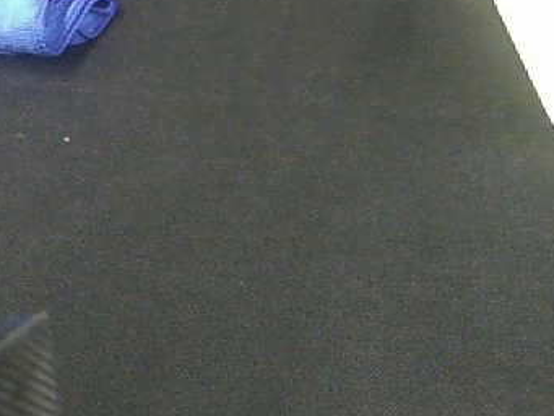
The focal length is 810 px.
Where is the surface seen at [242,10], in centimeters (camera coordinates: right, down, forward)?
(-2.1, -12.1, 49.6)

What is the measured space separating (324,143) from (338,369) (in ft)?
0.416

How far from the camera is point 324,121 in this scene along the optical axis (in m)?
0.441

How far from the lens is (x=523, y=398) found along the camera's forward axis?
0.347 meters

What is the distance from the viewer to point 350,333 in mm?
370

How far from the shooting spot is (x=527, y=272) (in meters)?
0.381

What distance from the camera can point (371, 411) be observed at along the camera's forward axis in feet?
1.147

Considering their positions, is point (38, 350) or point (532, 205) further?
point (532, 205)

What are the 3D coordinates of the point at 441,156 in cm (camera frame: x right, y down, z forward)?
(8.7, -2.7, 42.4)

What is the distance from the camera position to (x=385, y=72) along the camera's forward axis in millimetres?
459

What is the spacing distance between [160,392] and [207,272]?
6.0 centimetres

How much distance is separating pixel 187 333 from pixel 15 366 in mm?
268

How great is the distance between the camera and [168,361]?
370 mm

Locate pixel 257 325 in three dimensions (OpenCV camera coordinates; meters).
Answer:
(-0.008, 0.053, 0.376)

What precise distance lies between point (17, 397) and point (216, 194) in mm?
308

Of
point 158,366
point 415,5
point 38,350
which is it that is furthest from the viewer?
point 415,5

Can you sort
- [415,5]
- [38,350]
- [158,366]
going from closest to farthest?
[38,350] → [158,366] → [415,5]

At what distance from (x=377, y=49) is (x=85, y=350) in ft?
0.755

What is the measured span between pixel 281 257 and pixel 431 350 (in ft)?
0.275

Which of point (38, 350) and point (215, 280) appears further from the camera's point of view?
point (215, 280)

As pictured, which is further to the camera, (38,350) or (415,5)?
(415,5)

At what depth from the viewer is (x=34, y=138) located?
1.467 feet

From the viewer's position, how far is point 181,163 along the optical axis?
0.432m
